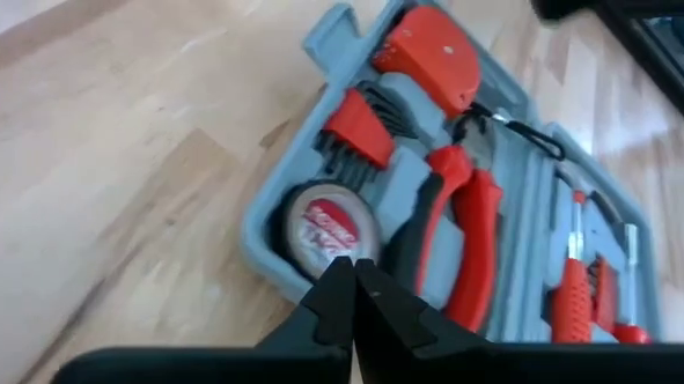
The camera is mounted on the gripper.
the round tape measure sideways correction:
8 millimetres to the left.
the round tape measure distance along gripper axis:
40 millimetres.
